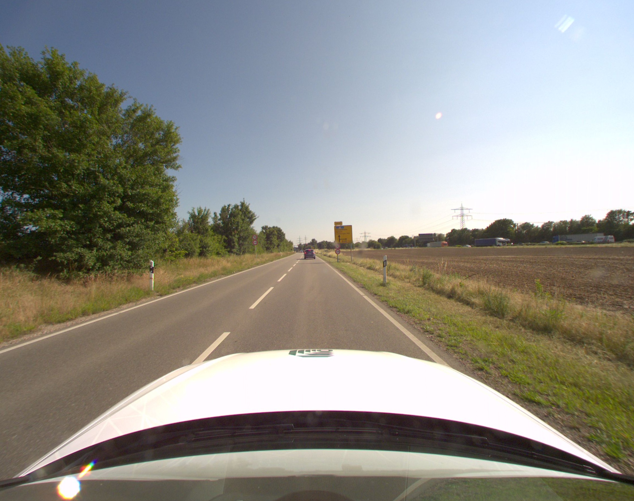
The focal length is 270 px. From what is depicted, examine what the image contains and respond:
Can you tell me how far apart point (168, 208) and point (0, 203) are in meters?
5.95

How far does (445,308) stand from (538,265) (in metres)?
16.9

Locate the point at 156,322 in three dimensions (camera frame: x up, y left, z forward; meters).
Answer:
(-1.54, 3.49, 5.71)

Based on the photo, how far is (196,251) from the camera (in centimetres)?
2039

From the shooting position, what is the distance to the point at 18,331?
5.23 m

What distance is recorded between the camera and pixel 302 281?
42.5 feet

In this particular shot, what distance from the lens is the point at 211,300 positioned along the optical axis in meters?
8.17

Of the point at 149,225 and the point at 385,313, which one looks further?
the point at 149,225

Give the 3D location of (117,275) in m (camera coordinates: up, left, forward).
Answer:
(-0.99, 8.17, 10.71)

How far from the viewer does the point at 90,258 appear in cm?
971

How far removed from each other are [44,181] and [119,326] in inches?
324

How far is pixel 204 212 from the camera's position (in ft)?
81.1

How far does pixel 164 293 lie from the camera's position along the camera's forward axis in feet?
32.7

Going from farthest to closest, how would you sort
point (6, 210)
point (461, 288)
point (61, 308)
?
1. point (6, 210)
2. point (461, 288)
3. point (61, 308)

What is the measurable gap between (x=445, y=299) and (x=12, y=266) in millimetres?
13481

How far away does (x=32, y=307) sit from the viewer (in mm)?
6143

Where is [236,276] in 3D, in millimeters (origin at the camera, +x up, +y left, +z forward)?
(-1514, 4727, 15615)

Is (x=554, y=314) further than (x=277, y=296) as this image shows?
No

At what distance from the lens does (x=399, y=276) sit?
1376cm

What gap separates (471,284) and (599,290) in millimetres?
5764

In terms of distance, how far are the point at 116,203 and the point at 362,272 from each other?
13.0 meters

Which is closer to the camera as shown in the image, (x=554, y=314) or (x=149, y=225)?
(x=554, y=314)

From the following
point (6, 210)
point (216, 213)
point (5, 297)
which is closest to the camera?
point (5, 297)
